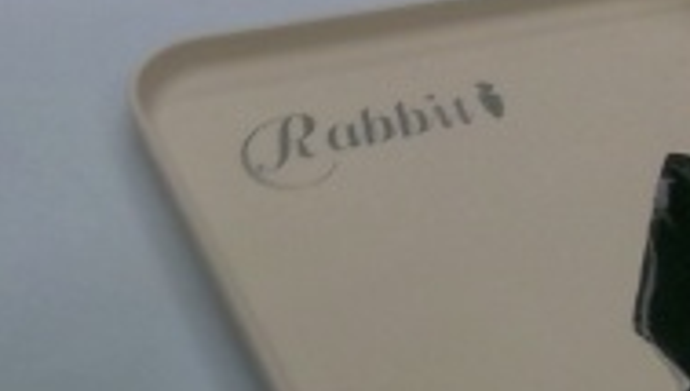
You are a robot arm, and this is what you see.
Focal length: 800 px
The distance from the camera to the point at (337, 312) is 21.0 centimeters.
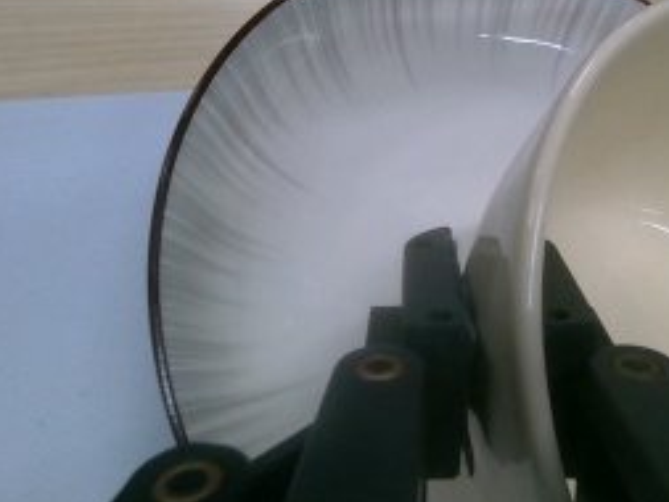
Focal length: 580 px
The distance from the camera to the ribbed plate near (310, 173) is 13.9 centimeters.
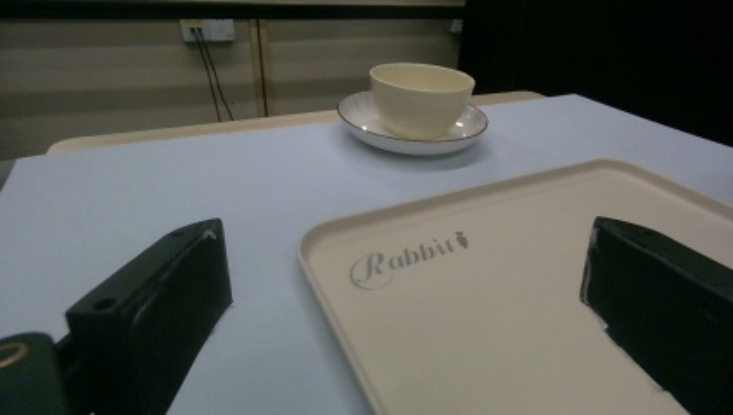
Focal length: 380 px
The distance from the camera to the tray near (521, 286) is 25.6 centimeters.
